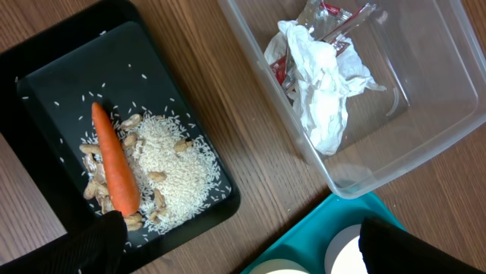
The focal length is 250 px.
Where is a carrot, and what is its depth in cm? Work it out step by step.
Position in the image: (114, 159)
Opposite edges: (94, 102), (131, 214)
Size in pixels = sqrt((131 - 94)^2 + (214 - 102)^2) = 118 px
Real size: about 13.6 cm
Depth = focal length * real size / size in pixels = 250 * 13.6 / 118 = 28.8 cm
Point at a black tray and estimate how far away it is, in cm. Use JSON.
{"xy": [45, 62], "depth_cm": 28.6}
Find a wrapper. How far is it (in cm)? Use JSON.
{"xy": [333, 18], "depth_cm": 28.9}
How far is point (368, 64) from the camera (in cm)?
31.6
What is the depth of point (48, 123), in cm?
29.3
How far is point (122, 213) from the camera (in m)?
0.284
